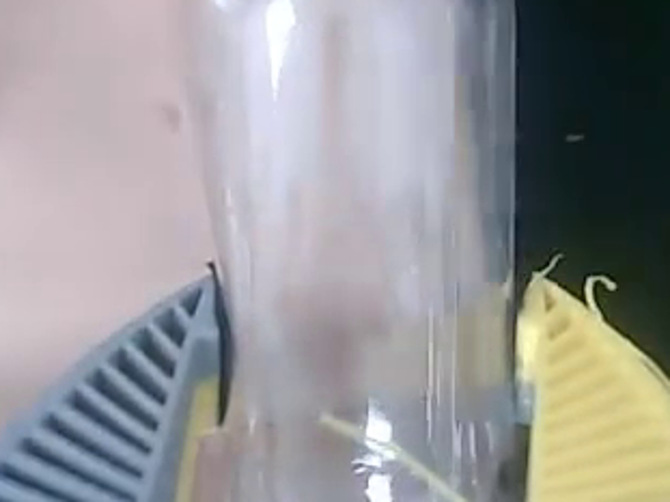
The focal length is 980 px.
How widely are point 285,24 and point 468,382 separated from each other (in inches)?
2.21

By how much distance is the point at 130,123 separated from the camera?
204 millimetres

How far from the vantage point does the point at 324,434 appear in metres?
0.14

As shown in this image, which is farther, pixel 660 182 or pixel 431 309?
pixel 660 182

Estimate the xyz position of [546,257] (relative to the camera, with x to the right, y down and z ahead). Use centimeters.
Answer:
(4.5, 0.1, 20.9)

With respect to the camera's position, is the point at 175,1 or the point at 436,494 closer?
the point at 436,494

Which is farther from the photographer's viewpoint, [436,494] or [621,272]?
[621,272]

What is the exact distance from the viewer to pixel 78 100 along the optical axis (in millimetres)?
204

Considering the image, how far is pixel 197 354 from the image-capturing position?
13.3 cm

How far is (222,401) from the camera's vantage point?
140 millimetres

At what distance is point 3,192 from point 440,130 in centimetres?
11.3

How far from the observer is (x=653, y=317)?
0.21 metres

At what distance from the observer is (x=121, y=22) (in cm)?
20.0

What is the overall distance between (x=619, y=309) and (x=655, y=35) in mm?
58

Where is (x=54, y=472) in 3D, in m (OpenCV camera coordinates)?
(-0.031, 0.024, 0.112)

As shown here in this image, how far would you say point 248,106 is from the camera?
13.4 centimetres

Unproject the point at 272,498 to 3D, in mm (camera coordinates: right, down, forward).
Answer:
(-9, 35, 144)

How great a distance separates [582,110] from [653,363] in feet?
0.18

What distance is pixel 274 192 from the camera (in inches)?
5.35

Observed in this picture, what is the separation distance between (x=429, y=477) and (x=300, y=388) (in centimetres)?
2.2
